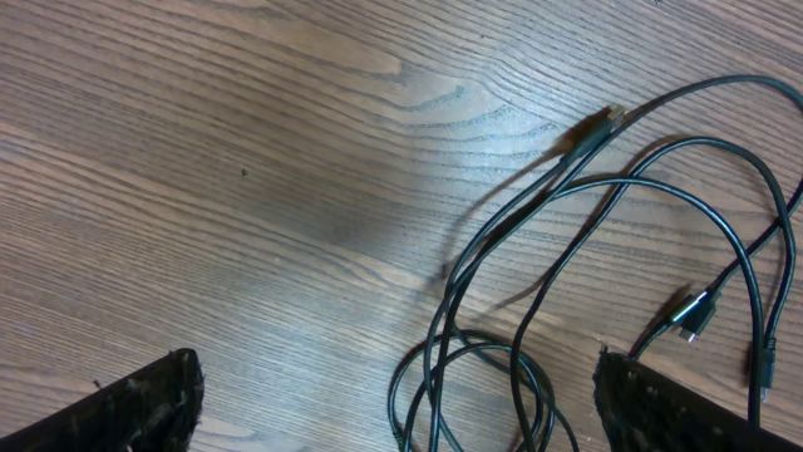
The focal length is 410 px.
Input: I need the approach-axis distance from the fingertips to the connector at 768,357.
Output: Around 15.5 cm forward.
Input: Align with the connector at 768,357: left or right?
Output: I'm going with right.
